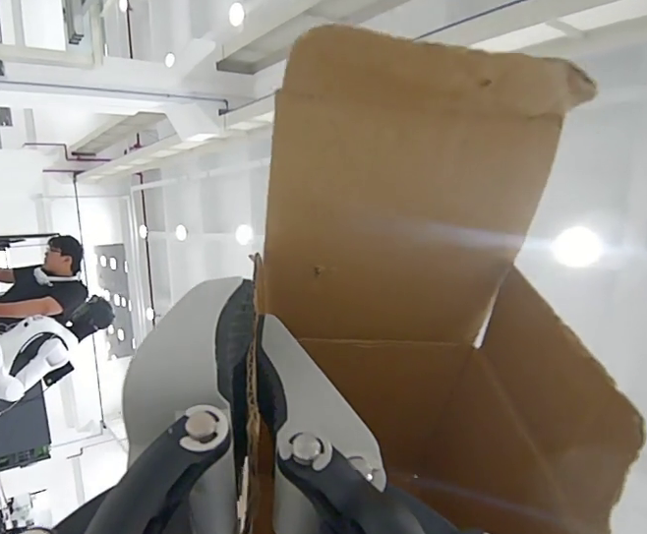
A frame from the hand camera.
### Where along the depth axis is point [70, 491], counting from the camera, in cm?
It's about 625.1 centimeters away.

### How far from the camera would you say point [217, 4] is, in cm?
660.2 centimeters.

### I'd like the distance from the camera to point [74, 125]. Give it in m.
Approximately 6.956 meters.

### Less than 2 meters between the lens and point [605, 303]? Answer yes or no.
No.

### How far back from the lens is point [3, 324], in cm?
About 221.7 centimeters from the camera.

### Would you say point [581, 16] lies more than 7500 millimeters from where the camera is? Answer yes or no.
No.

